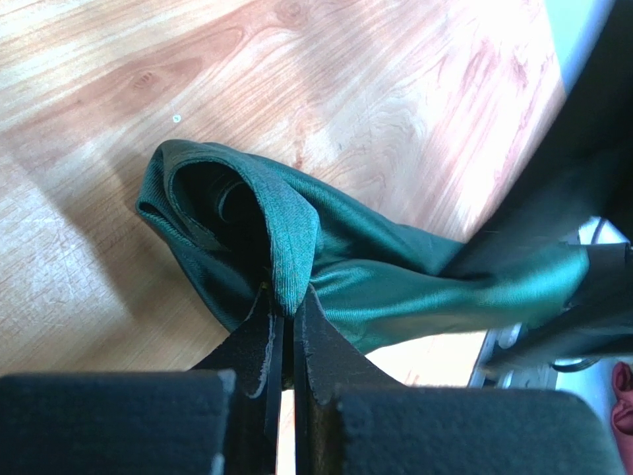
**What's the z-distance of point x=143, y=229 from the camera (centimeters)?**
13.5 centimeters.

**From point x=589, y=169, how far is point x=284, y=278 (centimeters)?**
11.3 centimeters.

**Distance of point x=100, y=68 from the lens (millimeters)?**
128 millimeters.

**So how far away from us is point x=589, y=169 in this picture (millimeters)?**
151 millimeters.

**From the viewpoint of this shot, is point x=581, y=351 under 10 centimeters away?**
No.

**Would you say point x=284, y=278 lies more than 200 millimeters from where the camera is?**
No.

